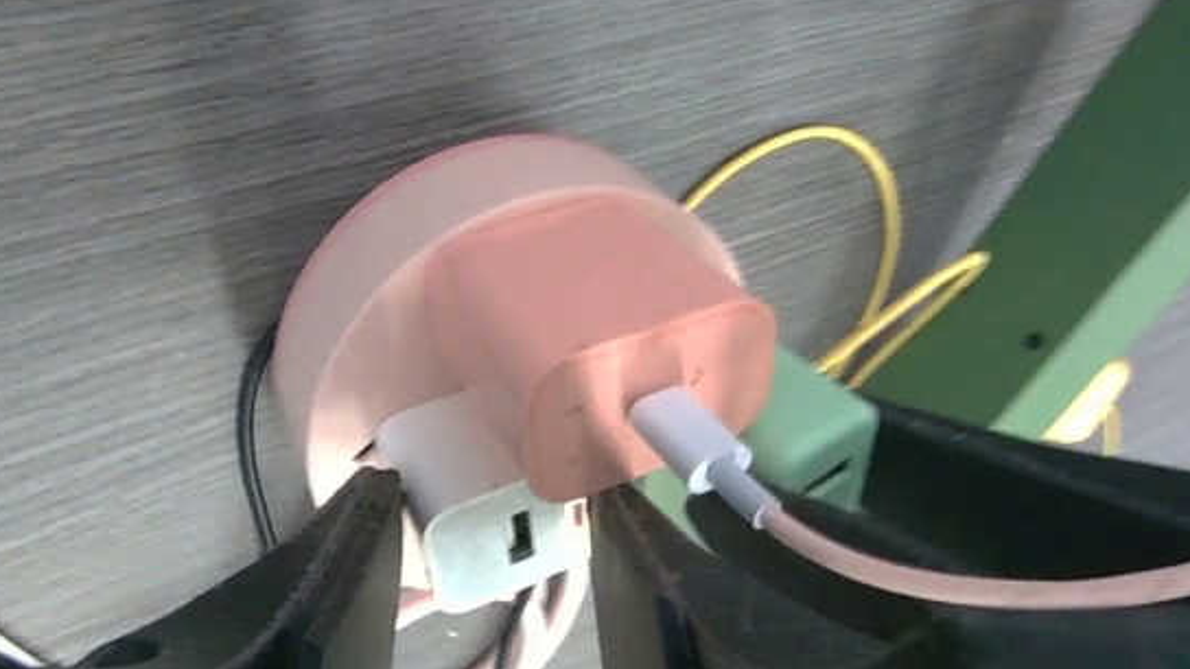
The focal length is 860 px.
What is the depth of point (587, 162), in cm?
16.4
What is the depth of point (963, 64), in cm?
26.1
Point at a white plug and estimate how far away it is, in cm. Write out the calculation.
Location: (495, 538)
Opposite edges: (450, 397), (524, 587)
Size in pixels = √((524 − 450)² + (587 − 397)²) = 204 px
Real size ≈ 3.7 cm
Distance from the camera = focal length × real size / size in pixels = 860 × 3.7 / 204 = 15.6 cm
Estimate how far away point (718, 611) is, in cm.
8.3
